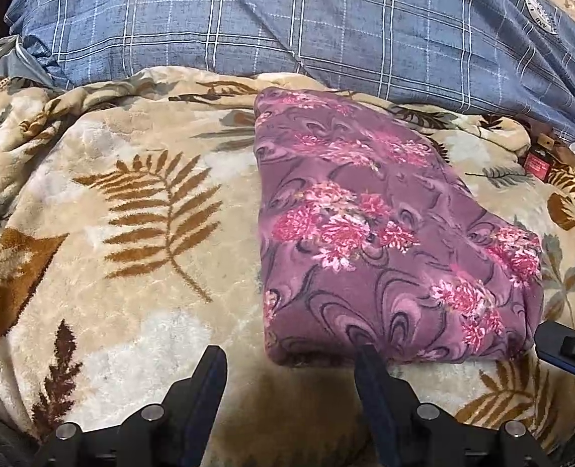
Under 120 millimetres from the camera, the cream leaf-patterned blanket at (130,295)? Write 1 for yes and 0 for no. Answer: 0
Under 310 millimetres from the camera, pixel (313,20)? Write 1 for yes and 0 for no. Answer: 0
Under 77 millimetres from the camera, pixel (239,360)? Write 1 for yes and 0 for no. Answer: 0
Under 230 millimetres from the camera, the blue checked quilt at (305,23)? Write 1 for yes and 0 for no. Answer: 0
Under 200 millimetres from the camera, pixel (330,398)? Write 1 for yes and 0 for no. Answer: 1
